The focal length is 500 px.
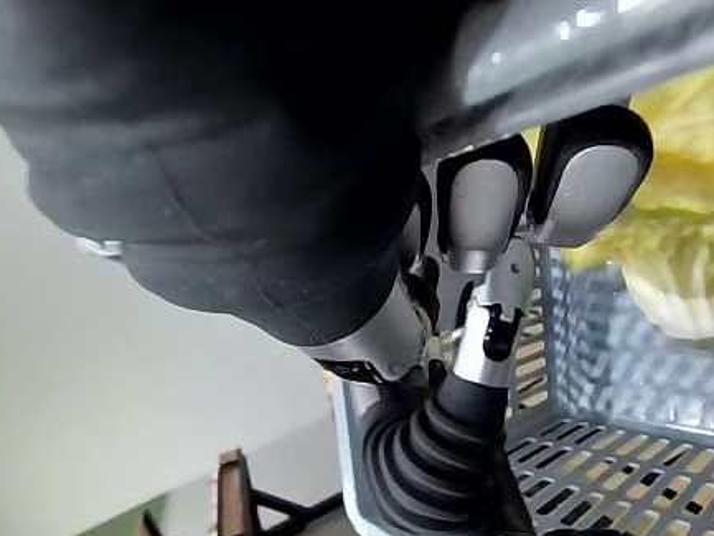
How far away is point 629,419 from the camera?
1.077ft

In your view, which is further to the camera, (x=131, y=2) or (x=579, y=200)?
(x=579, y=200)

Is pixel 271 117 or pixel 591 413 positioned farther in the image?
pixel 591 413

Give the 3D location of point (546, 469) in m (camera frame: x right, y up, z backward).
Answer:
(0.130, -0.137, -0.320)

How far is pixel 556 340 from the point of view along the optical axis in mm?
391

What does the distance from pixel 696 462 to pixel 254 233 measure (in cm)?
32.2

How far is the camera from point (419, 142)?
7.1 cm

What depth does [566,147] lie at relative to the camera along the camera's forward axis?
0.092 m

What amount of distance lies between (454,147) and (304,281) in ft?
0.095

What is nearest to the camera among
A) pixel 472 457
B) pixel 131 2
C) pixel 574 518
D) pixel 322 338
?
pixel 131 2

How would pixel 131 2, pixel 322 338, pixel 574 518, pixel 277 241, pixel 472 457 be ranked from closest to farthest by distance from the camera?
pixel 131 2 < pixel 277 241 < pixel 322 338 < pixel 472 457 < pixel 574 518

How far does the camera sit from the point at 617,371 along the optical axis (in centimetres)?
34.1

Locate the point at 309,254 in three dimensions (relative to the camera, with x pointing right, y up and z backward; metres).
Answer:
(-0.006, 0.002, -0.068)

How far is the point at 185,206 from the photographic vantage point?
2.33 inches

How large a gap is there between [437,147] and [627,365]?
32.7 cm

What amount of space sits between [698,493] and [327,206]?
0.972 feet

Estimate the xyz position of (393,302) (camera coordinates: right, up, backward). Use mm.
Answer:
(7, -7, -97)

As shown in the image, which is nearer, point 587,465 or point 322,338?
point 322,338

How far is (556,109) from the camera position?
63 mm

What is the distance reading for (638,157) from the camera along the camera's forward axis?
3.62 inches

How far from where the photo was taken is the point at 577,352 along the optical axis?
0.369 m

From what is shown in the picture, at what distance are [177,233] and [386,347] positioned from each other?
0.186 feet
